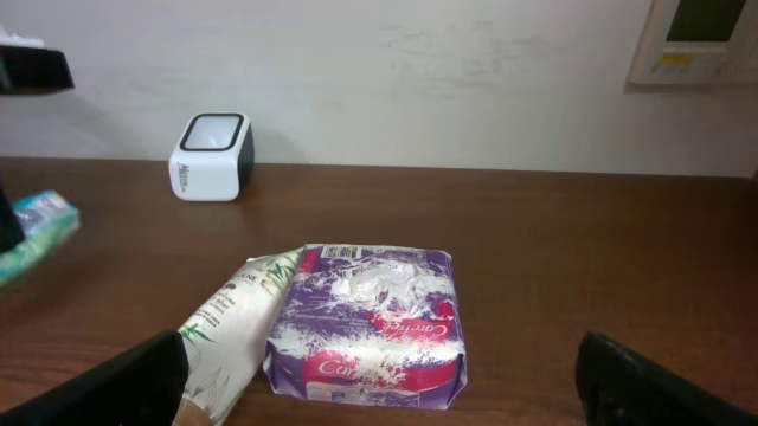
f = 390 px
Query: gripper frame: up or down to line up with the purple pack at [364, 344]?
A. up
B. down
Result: B
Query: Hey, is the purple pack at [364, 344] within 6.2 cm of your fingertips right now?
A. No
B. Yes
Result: A
